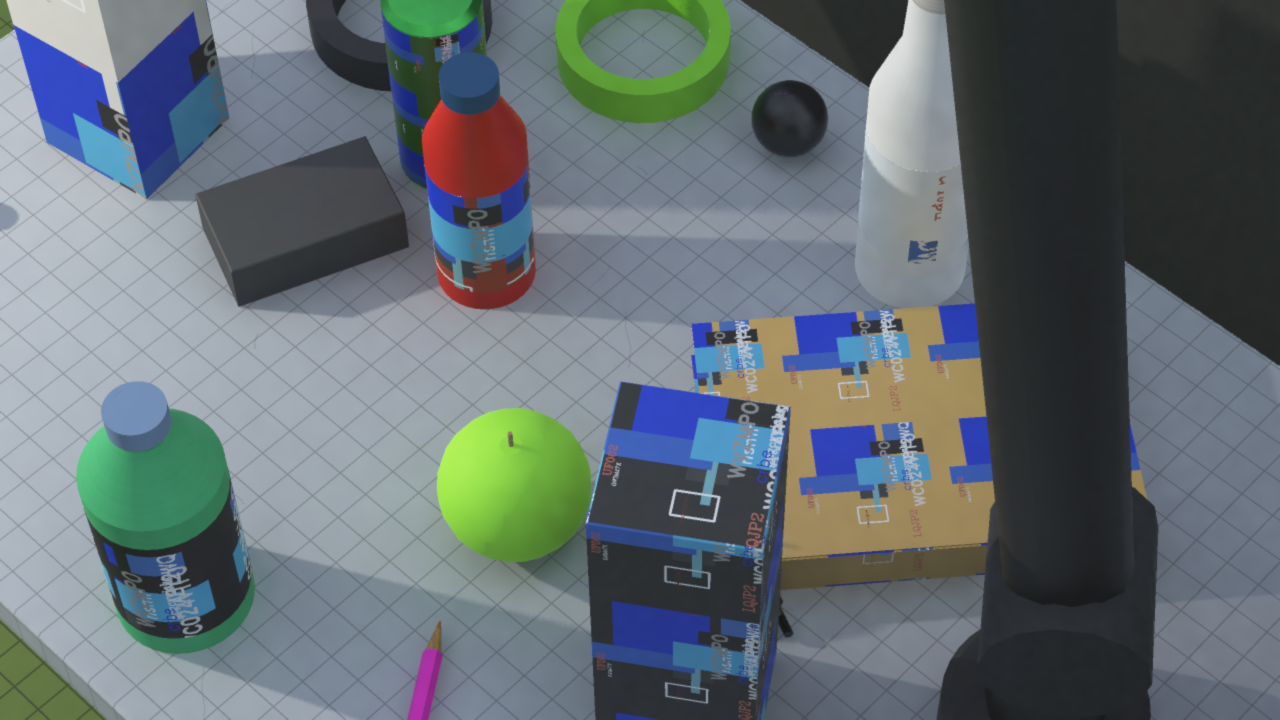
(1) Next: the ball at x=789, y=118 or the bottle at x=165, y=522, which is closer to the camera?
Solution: The bottle
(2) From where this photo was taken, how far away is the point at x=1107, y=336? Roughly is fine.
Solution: 1.1 metres
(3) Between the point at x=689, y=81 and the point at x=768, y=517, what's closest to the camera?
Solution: The point at x=768, y=517
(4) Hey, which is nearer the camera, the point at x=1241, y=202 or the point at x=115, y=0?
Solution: The point at x=115, y=0
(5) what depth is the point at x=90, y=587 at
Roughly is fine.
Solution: 1.4 metres
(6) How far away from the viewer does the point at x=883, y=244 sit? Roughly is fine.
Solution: 1.5 metres
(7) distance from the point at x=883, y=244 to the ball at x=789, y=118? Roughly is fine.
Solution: 0.1 metres
